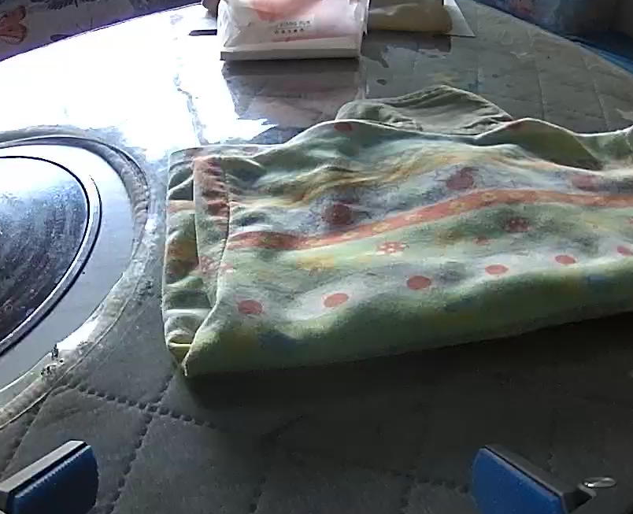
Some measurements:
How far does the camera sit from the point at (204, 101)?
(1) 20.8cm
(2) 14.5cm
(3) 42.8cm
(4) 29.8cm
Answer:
(3)
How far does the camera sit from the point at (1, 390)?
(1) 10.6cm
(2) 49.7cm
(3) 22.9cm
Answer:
(3)
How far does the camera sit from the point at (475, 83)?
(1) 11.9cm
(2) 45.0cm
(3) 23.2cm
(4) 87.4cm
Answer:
(2)
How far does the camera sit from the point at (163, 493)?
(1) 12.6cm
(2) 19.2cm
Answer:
(2)
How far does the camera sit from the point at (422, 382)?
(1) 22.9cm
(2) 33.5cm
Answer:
(1)
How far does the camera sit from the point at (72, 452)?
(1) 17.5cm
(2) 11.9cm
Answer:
(2)
